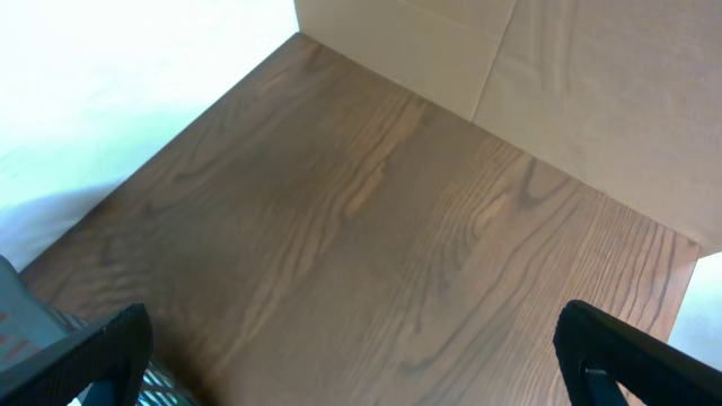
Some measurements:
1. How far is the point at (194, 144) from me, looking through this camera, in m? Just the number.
0.653
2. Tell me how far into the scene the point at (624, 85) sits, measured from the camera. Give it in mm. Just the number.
436
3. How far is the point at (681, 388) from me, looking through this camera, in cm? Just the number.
6.0
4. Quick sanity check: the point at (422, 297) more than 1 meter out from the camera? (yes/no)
No.
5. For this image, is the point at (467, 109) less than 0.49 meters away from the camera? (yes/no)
No.
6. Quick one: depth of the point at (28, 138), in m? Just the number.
0.469
